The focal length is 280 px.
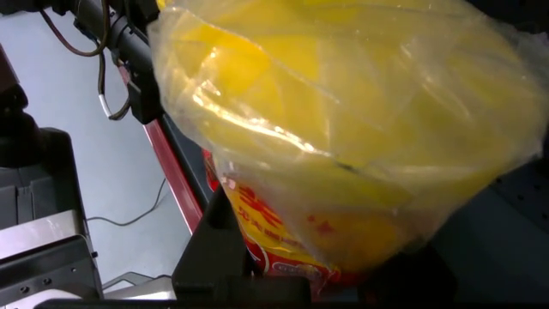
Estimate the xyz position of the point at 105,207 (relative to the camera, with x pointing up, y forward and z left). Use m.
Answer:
(-0.233, 1.220, 0.727)

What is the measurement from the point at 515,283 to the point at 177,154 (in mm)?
386

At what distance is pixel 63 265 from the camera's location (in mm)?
432

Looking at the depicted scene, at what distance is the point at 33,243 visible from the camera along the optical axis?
41.7 centimetres

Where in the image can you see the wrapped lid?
(343, 129)

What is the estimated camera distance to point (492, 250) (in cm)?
29.3

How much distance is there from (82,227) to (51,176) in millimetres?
125

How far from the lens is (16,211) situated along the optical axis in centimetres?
44.3

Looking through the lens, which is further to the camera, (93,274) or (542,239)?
(93,274)

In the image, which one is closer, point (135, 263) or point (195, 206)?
point (195, 206)

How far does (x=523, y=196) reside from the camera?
300 mm

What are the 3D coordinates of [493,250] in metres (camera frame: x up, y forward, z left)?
(-0.102, 0.293, -0.234)

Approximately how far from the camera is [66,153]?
53.0cm

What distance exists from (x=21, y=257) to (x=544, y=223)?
664 millimetres

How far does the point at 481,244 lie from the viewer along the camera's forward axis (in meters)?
0.297

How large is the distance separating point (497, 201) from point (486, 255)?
0.215ft

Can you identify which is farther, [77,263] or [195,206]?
[77,263]

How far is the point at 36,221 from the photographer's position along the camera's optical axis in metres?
0.437
